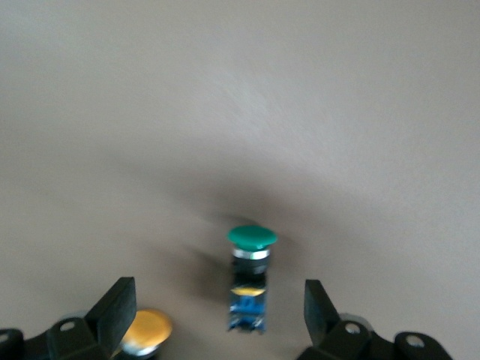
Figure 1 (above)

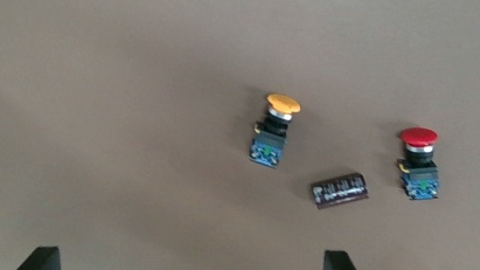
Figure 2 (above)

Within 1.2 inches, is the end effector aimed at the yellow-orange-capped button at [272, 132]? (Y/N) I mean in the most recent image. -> N.
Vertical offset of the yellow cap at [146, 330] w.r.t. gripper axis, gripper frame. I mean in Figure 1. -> Down: 3.0 inches.
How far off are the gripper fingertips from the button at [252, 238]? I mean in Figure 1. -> 2.7 inches.
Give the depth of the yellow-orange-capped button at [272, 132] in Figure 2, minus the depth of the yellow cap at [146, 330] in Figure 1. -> 10.9 inches.
